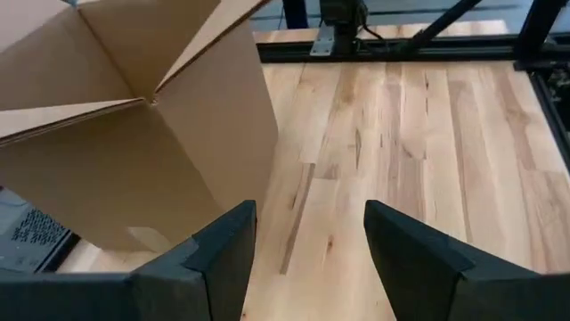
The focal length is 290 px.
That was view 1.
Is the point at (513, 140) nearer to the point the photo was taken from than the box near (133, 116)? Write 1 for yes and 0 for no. 0
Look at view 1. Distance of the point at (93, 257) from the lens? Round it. Approx. 46 cm
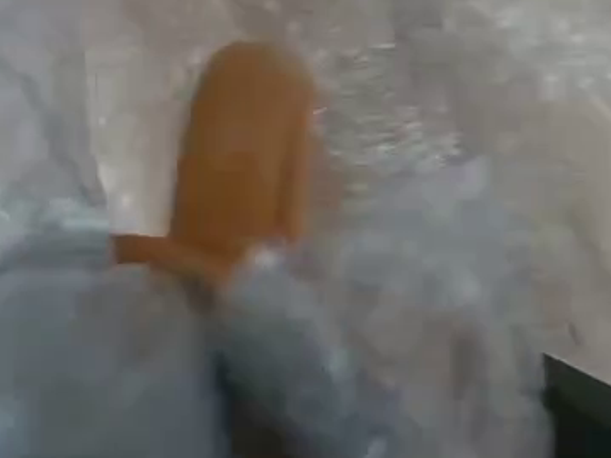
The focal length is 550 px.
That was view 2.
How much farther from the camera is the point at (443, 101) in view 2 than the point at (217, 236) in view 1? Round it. 8 cm
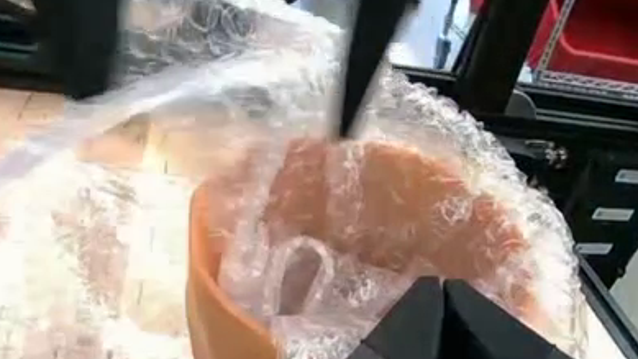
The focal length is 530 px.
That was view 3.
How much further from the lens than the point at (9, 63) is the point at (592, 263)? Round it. Approx. 17 cm
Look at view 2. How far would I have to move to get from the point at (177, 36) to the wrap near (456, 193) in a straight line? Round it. Approx. 9 cm
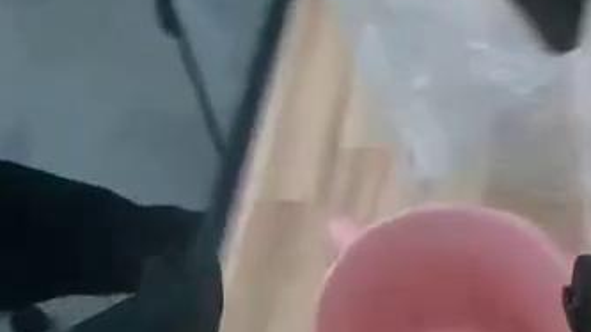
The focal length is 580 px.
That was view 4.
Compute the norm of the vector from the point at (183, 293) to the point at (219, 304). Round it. Approx. 2 cm
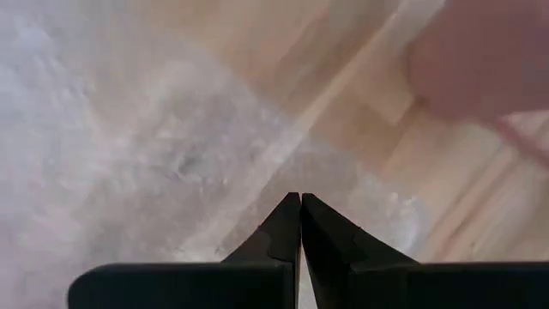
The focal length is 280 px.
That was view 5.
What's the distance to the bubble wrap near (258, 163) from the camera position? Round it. Approx. 18 cm
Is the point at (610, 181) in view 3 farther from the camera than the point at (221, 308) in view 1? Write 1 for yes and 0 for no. 1
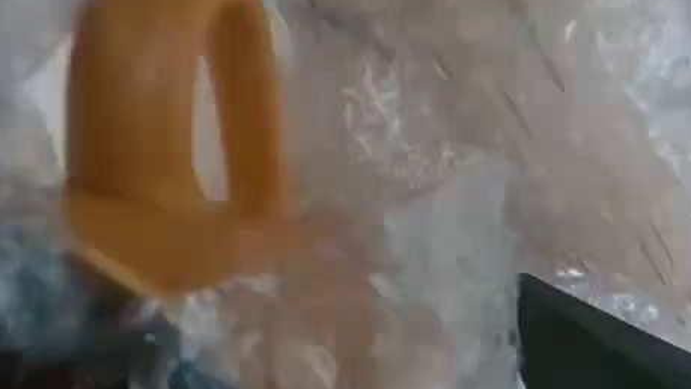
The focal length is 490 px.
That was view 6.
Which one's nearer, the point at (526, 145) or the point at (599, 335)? The point at (599, 335)
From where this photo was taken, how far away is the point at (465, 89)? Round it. Approx. 12 cm
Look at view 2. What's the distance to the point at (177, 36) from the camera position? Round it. Approx. 16 cm
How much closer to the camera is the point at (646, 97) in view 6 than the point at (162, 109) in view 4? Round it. 134 cm
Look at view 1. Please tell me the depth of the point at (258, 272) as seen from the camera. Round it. Approx. 40 cm
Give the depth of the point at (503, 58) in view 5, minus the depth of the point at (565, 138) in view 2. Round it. 5 cm
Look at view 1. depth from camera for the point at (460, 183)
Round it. Approx. 44 cm
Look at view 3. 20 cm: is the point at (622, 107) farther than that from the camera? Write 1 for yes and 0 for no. 1
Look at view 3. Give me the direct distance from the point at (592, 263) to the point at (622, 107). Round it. Approx. 16 cm
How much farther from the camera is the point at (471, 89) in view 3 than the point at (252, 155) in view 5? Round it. 21 cm
